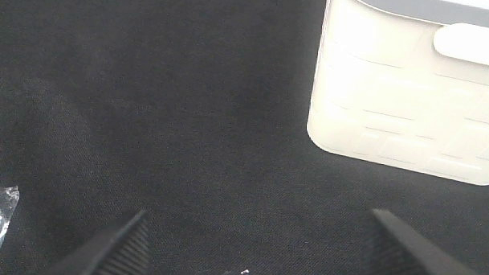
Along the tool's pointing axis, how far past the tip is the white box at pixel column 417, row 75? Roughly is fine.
About 22 cm
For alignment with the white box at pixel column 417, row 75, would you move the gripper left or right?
Right
